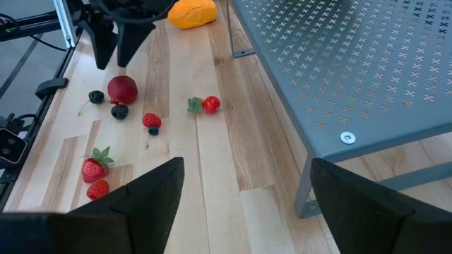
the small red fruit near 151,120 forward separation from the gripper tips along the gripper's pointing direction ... 9 inches
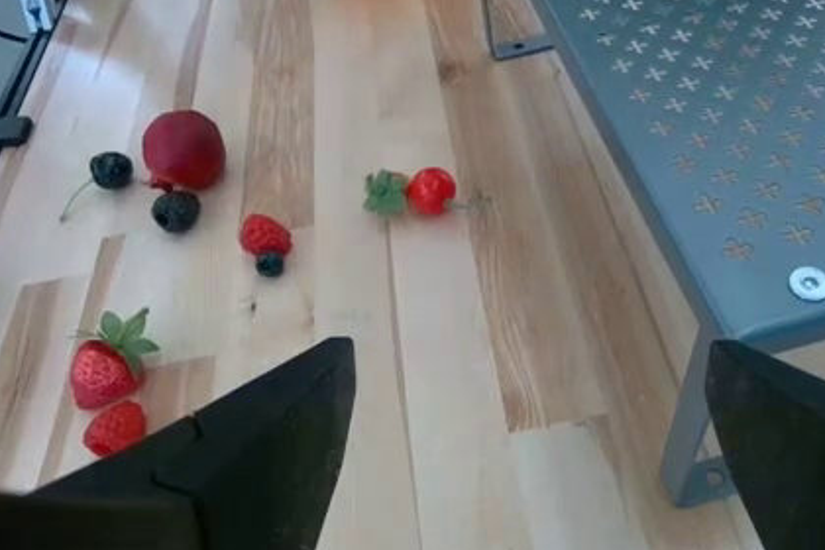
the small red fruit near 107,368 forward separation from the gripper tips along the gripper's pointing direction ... 6 inches
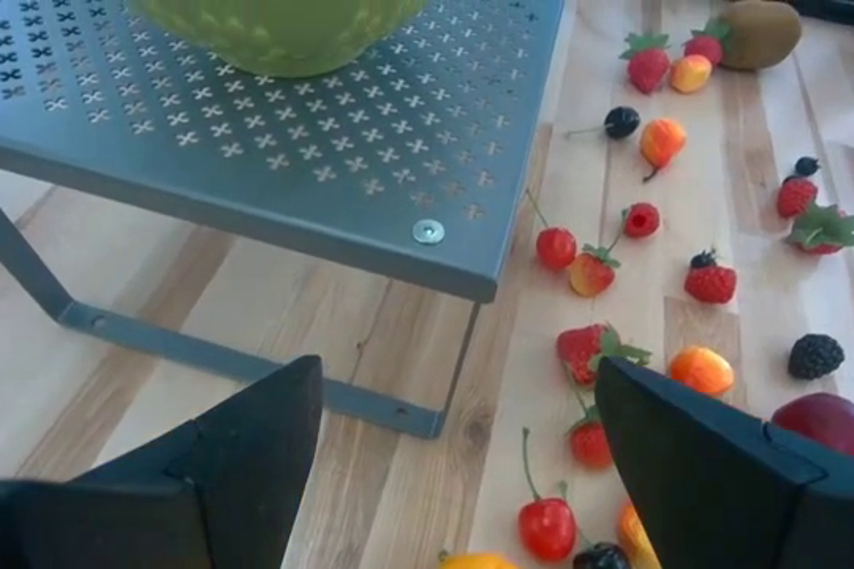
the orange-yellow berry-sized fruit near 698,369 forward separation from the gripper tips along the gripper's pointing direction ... 6 inches
